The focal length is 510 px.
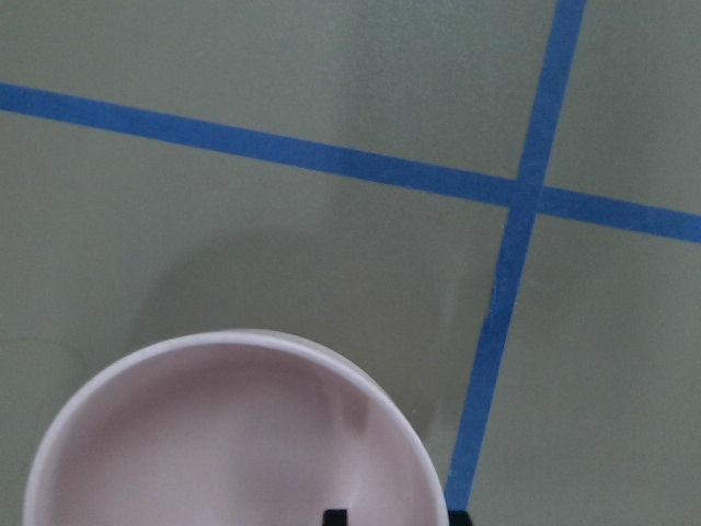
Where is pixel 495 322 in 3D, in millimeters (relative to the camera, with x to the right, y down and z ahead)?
(55, 23, 191)

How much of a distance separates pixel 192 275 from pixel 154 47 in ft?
0.279

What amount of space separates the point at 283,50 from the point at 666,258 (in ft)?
0.525

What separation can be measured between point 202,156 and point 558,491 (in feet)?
0.618

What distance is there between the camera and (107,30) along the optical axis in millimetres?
185

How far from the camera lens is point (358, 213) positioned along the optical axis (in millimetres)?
189

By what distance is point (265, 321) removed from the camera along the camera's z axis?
0.639ft

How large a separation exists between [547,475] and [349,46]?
17.9cm

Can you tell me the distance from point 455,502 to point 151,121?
18.8cm

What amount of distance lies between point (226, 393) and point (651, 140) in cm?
18.0

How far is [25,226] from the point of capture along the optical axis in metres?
0.194

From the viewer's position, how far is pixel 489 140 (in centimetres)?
18.4

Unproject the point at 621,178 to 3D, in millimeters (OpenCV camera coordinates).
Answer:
(99, -30, 184)

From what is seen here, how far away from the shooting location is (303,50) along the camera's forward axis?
0.183 meters

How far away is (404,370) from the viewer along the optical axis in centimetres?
19.5

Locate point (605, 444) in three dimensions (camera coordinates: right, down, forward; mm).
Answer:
(98, 71, 195)

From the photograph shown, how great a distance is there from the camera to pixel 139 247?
0.634 feet

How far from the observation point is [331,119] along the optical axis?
7.30 inches
